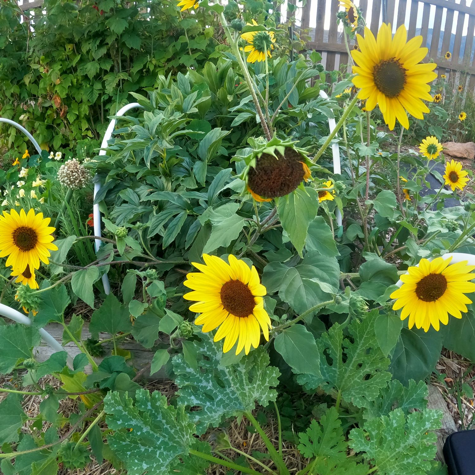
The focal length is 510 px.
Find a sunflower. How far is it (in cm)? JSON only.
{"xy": [393, 74], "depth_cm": 82.8}
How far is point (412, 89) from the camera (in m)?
0.84
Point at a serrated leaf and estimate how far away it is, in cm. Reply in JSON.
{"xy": [224, 383], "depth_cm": 118.3}
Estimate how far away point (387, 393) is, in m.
1.16
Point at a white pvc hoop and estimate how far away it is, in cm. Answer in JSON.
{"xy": [98, 187], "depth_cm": 154.2}
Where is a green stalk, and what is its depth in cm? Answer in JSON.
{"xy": [336, 128], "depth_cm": 84.7}
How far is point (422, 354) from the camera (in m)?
1.20
